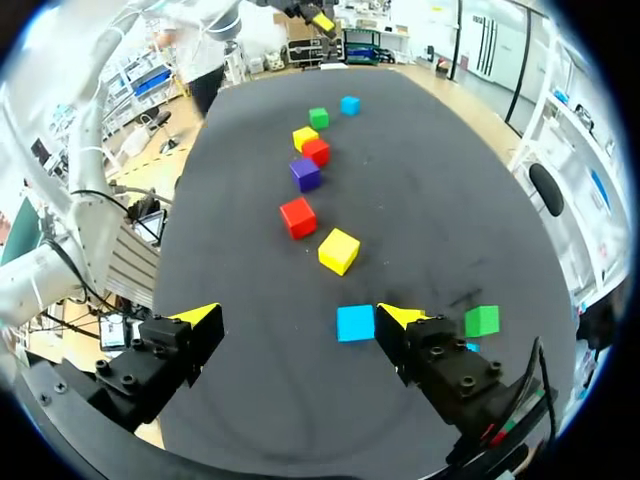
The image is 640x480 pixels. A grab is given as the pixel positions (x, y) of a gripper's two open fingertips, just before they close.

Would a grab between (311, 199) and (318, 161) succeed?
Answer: No

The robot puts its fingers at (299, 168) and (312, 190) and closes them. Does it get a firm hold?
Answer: Yes

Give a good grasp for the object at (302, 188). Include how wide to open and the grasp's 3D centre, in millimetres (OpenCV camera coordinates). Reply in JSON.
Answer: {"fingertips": [[287, 185], [322, 172]], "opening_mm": 53, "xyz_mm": [-1, -74, 284]}

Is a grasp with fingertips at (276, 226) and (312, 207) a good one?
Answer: Yes

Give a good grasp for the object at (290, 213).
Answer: [[279, 232], [319, 213]]

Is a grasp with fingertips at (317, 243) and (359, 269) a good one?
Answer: Yes

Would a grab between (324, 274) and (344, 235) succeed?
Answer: Yes

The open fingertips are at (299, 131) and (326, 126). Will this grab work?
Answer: No

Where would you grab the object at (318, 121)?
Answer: [[305, 123], [331, 120]]

